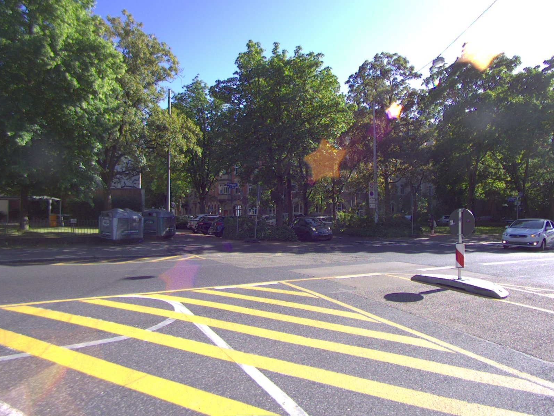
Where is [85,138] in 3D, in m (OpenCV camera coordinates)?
(-9.35, -3.24, 16.44)

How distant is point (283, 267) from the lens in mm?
9467

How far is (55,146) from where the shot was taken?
15.7 metres

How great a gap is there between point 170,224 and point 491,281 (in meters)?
15.6

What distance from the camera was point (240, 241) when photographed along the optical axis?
17.4 meters

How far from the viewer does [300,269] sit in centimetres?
898

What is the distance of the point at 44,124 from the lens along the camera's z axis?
15543 millimetres

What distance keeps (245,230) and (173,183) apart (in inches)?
1145

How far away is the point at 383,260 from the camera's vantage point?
1091cm

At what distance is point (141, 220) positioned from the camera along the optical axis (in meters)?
16.5

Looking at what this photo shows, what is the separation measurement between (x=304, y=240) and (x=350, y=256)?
8.43 metres

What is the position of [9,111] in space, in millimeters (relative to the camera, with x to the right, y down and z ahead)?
(-11538, -3997, 14463)

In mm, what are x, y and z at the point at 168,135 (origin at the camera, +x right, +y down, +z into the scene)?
(-6582, -4249, 20552)

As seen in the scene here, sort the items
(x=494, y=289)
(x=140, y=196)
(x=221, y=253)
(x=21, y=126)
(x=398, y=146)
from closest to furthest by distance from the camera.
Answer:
(x=494, y=289), (x=221, y=253), (x=21, y=126), (x=398, y=146), (x=140, y=196)

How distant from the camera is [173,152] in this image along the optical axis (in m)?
25.2

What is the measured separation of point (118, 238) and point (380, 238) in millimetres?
14825

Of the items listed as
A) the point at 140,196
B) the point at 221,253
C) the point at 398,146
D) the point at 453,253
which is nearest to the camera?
the point at 453,253

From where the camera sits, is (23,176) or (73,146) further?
(73,146)

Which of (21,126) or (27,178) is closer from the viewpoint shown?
(21,126)

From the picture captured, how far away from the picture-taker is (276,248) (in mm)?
15761

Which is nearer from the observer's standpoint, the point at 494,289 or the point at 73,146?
the point at 494,289

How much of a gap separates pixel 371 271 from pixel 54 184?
1455 centimetres

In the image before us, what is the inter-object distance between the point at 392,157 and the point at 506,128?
326 inches
